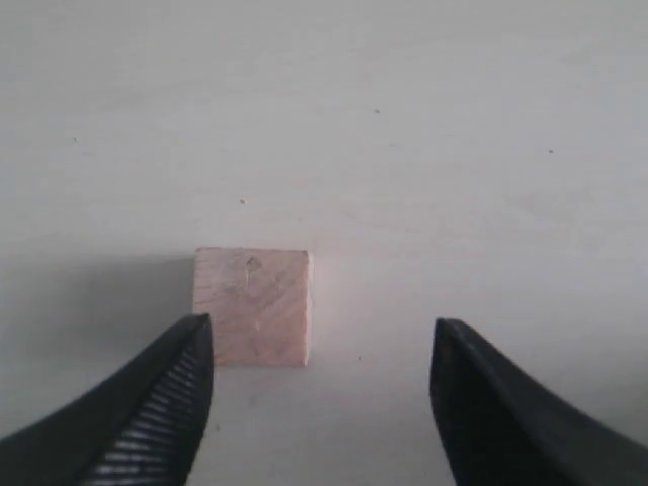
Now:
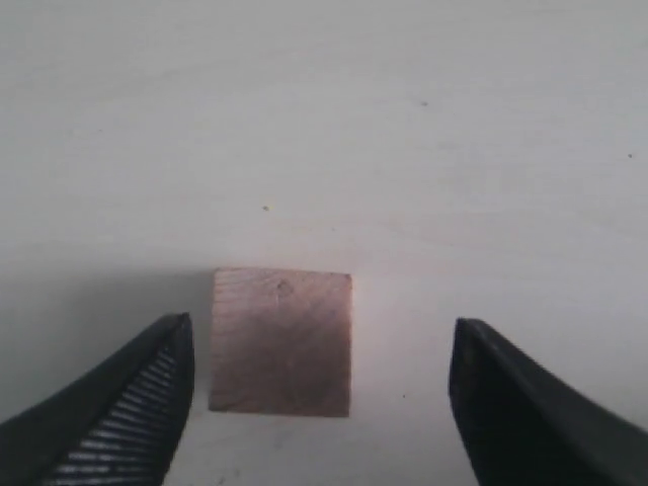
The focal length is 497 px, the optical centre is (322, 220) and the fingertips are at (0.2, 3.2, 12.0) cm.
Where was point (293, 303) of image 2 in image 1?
[260, 275]
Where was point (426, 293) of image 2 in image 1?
[376, 269]
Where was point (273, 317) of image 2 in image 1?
[244, 287]
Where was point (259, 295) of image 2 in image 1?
[232, 270]
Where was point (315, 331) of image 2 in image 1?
[278, 297]
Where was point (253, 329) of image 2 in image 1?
[227, 298]
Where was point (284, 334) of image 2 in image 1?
[253, 301]
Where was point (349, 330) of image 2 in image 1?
[306, 295]
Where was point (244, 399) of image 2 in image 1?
[220, 354]
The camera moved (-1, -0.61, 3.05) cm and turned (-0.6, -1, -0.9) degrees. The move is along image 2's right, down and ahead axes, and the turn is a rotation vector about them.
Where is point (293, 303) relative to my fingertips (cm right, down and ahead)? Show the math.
Match in image 1: (260, 275)
Lens distortion: small
With the camera's turn undone = (260, 275) rotated by (0.6, 1, 0.9) degrees = (268, 269)
Shift in y = 269 - 303 = -34 px
Pixels from centre = 269 - 220 = 49 px
Depth = (focal length × move down - pixels from centre × move ahead) / shift = (497 × (-0.61) - 49 × 3.05) / (-34) = (-303.17 - 149.45) / (-34) = -452.62 / (-34) = 13.3 cm
Right of the camera = (x - centre x) × depth / focal length = (293 - 322) × 13.3 / 497 = -0.8 cm
Down from the camera = (y - centre y) × depth / focal length = (303 - 220) × 13.3 / 497 = 2.2 cm
Offset = (right, down, depth) - fingertips = (-0.8, 2.2, 13.3) - (0.2, 3.2, 12.0) = (-1.0, -1.0, 1.3) cm
If I closed now, would that point be between the fingertips? no
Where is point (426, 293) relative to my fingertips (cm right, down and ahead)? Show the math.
Match in image 1: (376, 269)
Lens distortion: small
With the camera's turn undone = (376, 269) rotated by (0.6, 1, 0.9) degrees = (384, 265)
Shift in x = 384 - 426 = -42 px
Pixels from centre = 384 - 322 = 62 px
Depth = (focal length × move right - pixels from centre × move ahead) / shift = (497 × (-1) - 62 × 3.05) / (-42) = (-497 - 189.1) / (-42) = -686.1 / (-42) = 16.3 cm
Right of the camera = (x - centre x) × depth / focal length = (426 - 322) × 16.3 / 497 = 3.4 cm
Down from the camera = (y - centre y) × depth / focal length = (293 - 220) × 16.3 / 497 = 2.4 cm
Offset = (right, down, depth) - fingertips = (3.4, 2.4, 16.3) - (0.2, 3.2, 12.0) = (3.2, -0.8, 4.3) cm
If I closed now, would that point be between the fingertips? no
